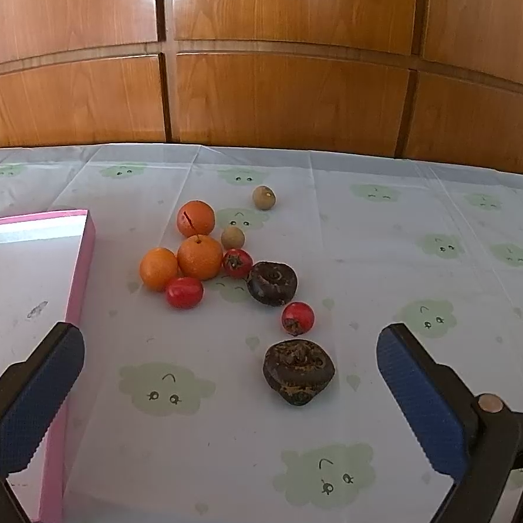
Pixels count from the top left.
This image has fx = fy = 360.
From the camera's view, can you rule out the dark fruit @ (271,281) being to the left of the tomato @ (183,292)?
Yes
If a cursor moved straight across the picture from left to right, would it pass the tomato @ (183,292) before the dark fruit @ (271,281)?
Yes
